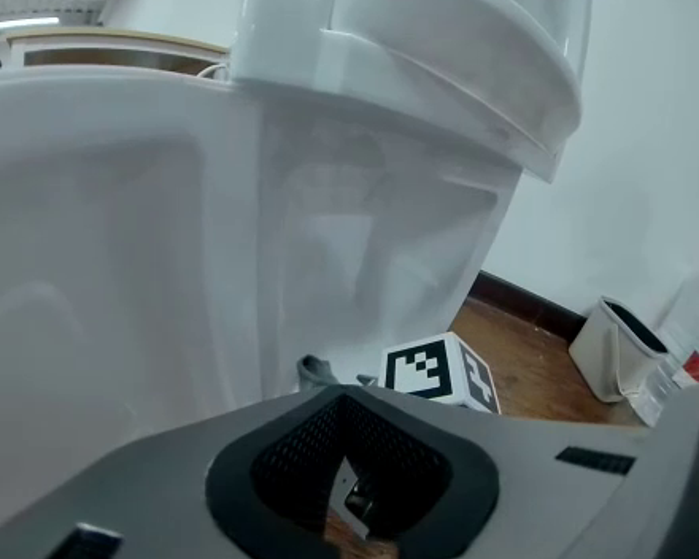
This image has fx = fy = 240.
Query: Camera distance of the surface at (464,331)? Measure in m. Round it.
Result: approximately 0.61 m
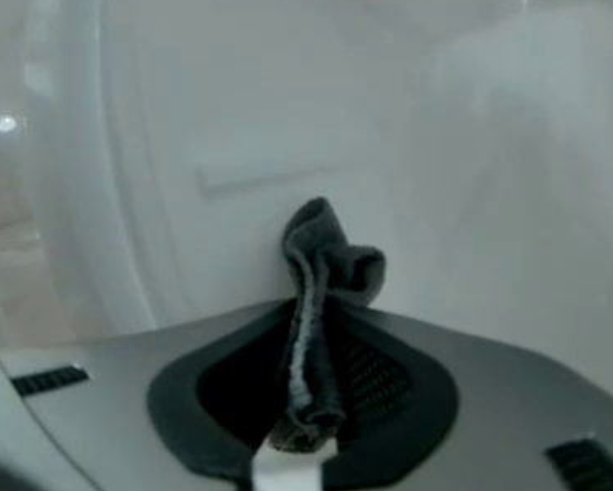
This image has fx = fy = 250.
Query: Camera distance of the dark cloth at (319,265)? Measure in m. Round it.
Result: approximately 0.11 m
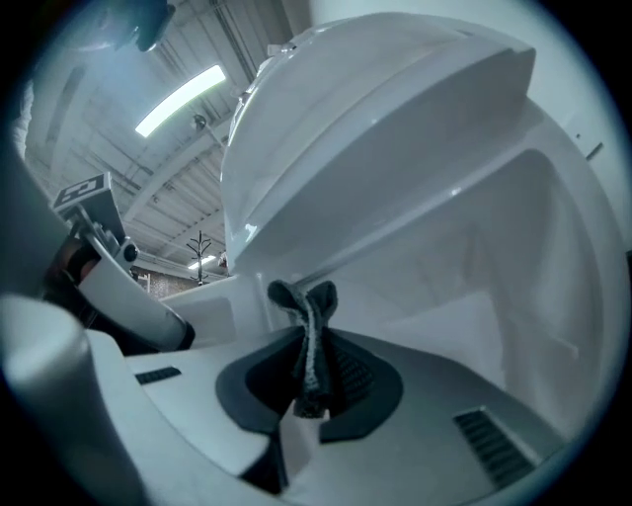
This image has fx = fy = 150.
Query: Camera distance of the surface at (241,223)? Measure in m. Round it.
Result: approximately 0.11 m
